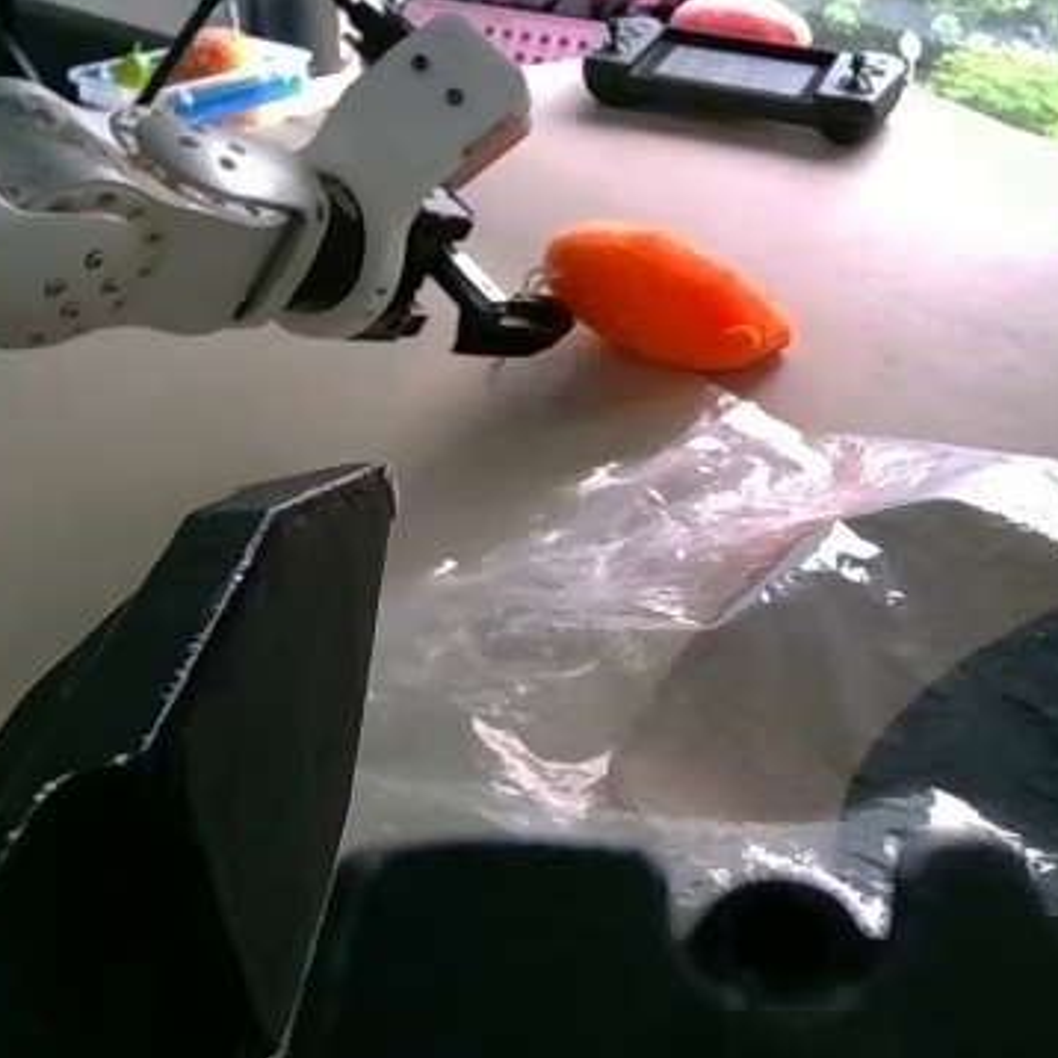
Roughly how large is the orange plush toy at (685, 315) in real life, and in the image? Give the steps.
Actual span ≈ 9.3 cm
Endpoints: (563, 236), (757, 362)
Span in the image = √((757 − 563)² + (362 − 236)²) = 231 px
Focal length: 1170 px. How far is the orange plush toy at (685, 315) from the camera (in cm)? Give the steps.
Depth = focal length × actual span / span in the image = 1170 × 9.3 / 231 = 47.1 cm
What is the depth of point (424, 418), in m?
0.46
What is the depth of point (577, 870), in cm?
5.1
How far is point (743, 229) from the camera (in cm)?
61.4
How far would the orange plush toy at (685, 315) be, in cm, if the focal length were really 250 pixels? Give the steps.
Depth = focal length × actual span / span in the image = 250 × 9.3 / 231 = 10.1 cm
